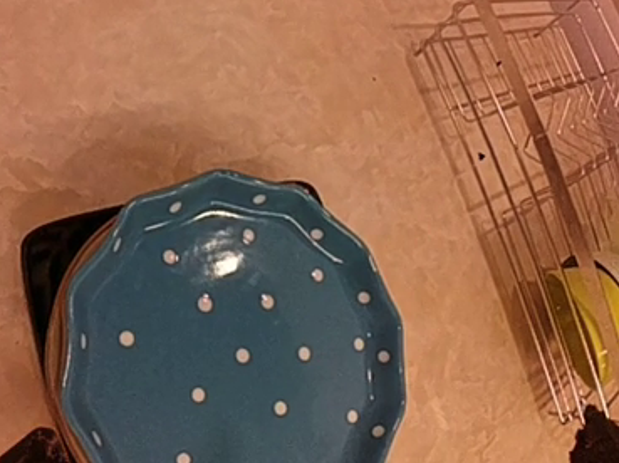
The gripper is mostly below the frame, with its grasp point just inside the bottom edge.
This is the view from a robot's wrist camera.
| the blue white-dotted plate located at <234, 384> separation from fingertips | 0.201 meters |
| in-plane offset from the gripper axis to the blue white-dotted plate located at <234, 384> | 0.040 meters to the left / 0.134 meters down |
